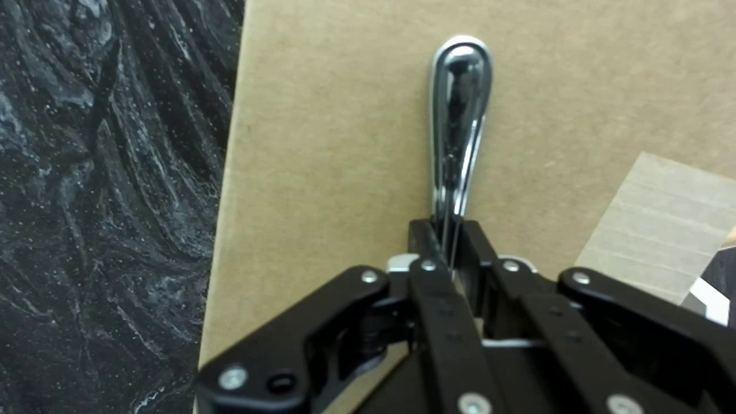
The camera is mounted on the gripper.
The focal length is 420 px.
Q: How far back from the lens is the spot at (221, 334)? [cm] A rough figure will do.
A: 20 centimeters
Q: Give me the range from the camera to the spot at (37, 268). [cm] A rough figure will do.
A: 27 centimeters
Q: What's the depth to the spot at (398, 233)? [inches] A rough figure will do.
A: 7 inches
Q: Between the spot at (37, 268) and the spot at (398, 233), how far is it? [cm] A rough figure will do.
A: 25 centimeters
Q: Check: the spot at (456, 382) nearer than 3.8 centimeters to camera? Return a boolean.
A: false
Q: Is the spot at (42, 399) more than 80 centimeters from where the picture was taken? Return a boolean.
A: false
